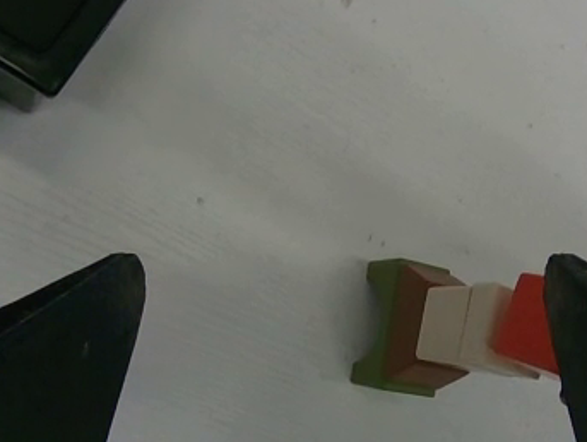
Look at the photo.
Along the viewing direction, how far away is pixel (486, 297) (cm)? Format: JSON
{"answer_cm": 24.1}
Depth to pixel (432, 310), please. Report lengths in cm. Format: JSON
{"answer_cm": 27.1}
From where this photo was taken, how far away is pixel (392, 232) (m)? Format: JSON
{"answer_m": 0.339}
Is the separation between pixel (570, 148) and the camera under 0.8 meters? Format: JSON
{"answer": true}
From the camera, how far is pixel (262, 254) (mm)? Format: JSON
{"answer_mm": 311}
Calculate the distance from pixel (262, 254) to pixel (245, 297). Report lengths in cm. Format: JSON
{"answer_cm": 2.1}
